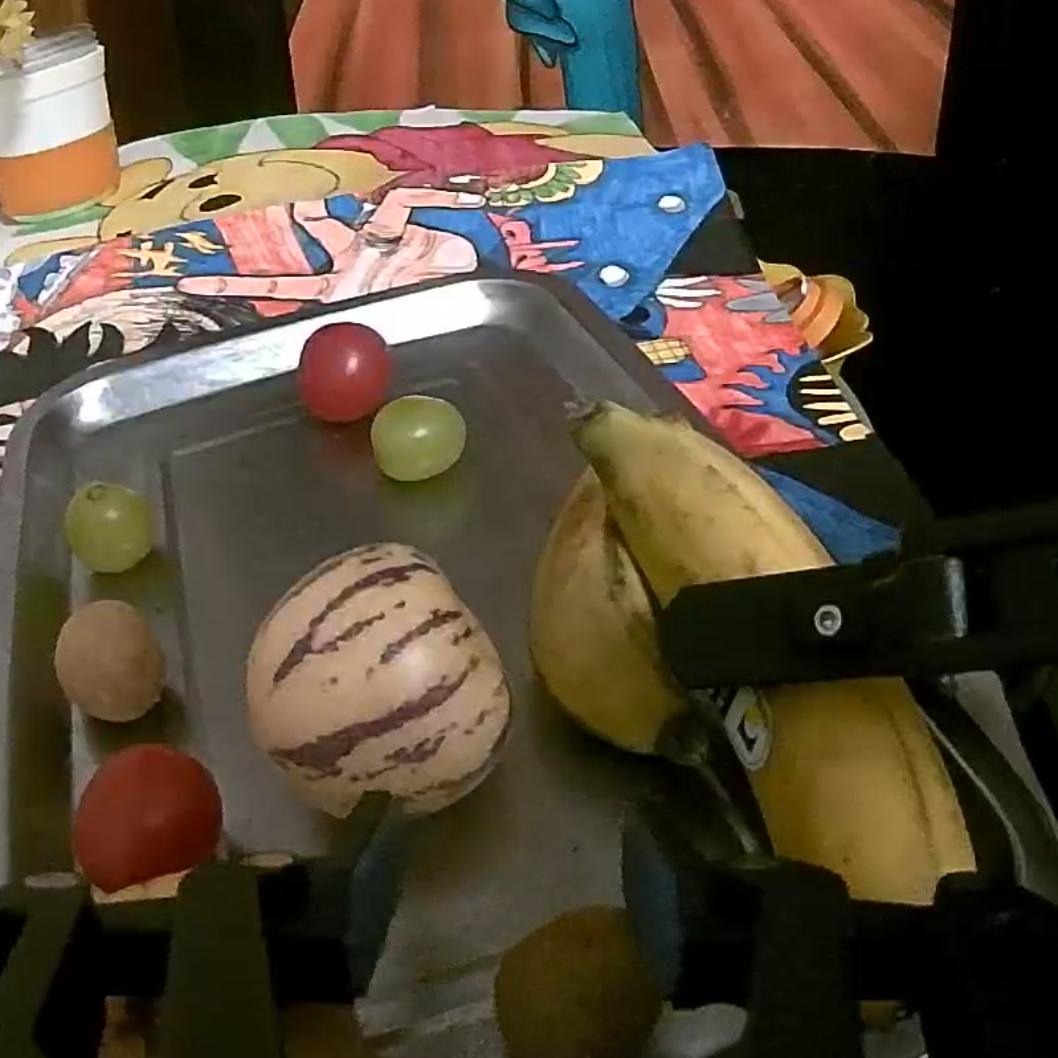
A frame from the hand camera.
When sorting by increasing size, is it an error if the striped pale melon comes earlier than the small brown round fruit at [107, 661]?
yes
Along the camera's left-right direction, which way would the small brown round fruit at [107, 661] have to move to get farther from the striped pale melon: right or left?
left
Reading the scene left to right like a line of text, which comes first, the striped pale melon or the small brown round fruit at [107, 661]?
the small brown round fruit
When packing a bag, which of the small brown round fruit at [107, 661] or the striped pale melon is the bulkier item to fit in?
the striped pale melon
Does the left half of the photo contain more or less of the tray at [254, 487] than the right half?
more
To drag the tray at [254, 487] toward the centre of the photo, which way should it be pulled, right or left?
right
